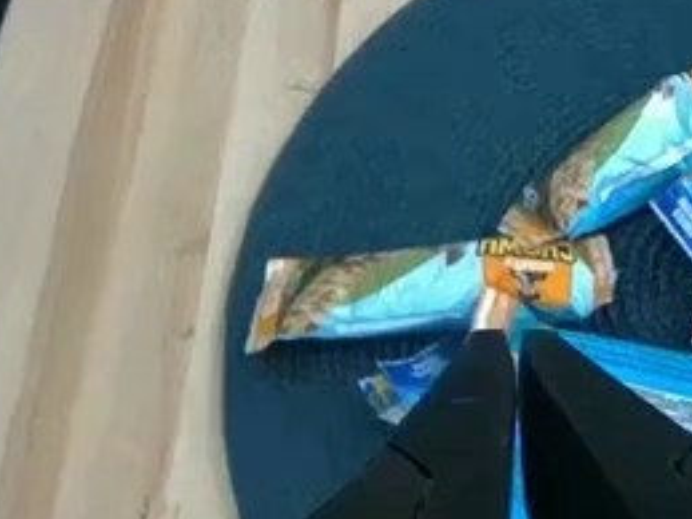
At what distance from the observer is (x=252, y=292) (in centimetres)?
34.4

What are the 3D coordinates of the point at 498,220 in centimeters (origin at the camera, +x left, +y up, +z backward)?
(-5.8, 1.5, -32.3)

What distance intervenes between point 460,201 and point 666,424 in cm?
25.9

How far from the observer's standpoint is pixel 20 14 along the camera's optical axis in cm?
46.9

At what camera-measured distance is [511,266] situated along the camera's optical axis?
28.8 cm

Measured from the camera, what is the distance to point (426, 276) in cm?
29.8

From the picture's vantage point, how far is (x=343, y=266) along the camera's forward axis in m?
0.315

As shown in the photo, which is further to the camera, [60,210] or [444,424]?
[60,210]

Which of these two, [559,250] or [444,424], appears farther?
[559,250]

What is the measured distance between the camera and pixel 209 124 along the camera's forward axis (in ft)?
1.294

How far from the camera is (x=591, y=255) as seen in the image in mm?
291

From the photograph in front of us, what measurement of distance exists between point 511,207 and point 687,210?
0.064m

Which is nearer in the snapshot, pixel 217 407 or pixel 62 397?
pixel 217 407

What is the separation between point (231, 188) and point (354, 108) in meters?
0.062

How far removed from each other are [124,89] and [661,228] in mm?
256

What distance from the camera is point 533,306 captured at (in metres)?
0.285

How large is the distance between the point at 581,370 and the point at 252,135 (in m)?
0.308

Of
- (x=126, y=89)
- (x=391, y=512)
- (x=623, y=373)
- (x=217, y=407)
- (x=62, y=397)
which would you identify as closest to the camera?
(x=391, y=512)

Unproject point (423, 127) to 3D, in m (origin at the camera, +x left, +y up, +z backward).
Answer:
(-0.033, 0.054, -0.354)

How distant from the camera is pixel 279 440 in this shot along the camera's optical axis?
31.2 centimetres

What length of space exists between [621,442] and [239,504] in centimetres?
25.0

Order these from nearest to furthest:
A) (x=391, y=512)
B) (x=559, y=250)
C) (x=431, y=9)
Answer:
(x=391, y=512) → (x=559, y=250) → (x=431, y=9)

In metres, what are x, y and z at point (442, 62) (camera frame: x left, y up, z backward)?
(-0.042, 0.084, -0.365)
